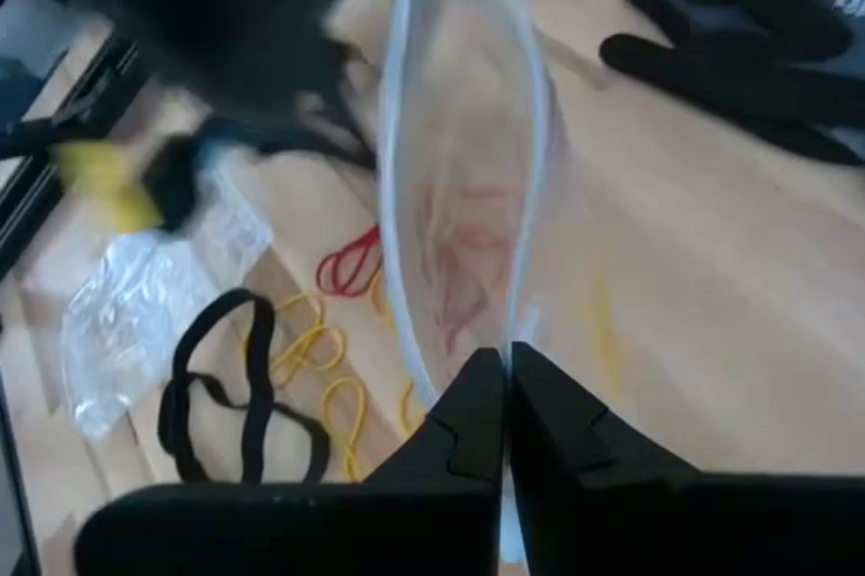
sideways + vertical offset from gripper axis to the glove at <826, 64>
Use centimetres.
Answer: 14.8 centimeters right, 6.3 centimeters up
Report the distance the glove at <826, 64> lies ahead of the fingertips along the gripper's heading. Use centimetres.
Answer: 14.4 centimeters
